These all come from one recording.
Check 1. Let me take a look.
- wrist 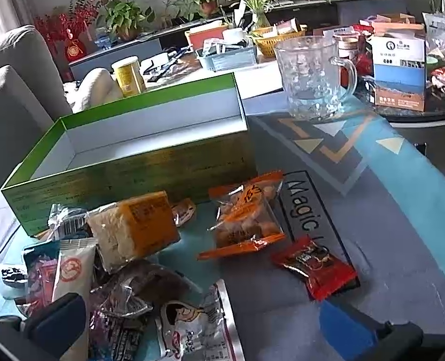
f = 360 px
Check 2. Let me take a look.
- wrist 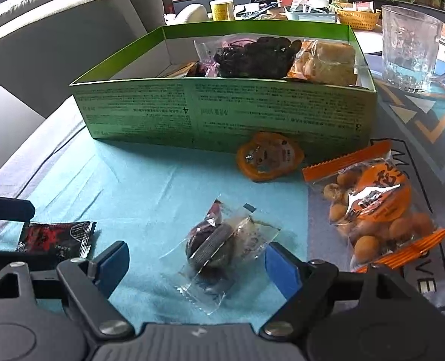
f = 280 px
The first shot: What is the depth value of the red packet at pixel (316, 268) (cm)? 23.8 cm.
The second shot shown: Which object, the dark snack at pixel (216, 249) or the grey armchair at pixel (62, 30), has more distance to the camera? The grey armchair.
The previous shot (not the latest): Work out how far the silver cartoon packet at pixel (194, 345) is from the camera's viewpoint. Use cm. 20.2 cm.
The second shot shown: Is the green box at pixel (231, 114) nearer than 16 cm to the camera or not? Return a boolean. False
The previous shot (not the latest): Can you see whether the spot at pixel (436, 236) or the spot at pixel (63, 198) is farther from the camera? The spot at pixel (63, 198).
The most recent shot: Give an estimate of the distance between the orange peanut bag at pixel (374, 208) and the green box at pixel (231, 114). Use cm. 12.3 cm.
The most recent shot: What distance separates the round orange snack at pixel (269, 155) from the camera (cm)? 20.5 cm.
